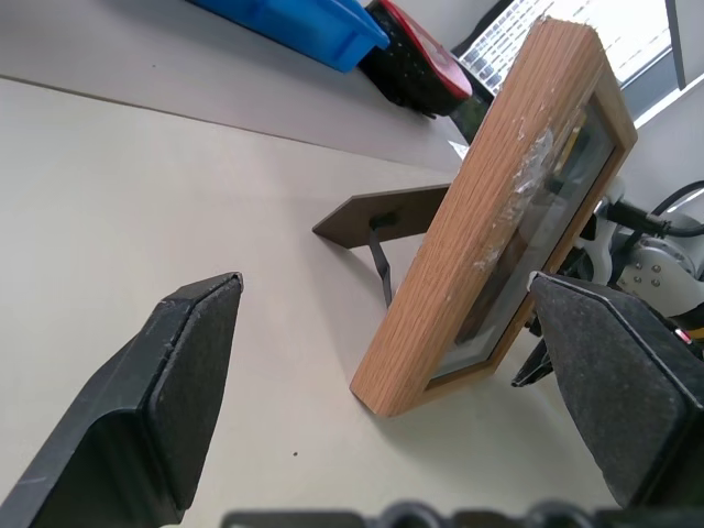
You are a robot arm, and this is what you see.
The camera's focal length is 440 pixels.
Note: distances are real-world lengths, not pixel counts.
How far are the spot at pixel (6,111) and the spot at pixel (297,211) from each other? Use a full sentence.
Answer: The actual distance between the spot at pixel (6,111) and the spot at pixel (297,211) is close to 14.3 centimeters.
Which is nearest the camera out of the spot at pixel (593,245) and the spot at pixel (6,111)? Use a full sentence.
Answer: Comparing the spot at pixel (593,245) with the spot at pixel (6,111), the nearer to the camera is the spot at pixel (6,111).
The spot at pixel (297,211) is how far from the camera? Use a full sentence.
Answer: The spot at pixel (297,211) is at a depth of 26.3 centimeters.
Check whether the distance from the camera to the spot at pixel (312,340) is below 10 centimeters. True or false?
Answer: false
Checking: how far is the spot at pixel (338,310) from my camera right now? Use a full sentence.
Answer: The depth of the spot at pixel (338,310) is 23.3 centimeters.
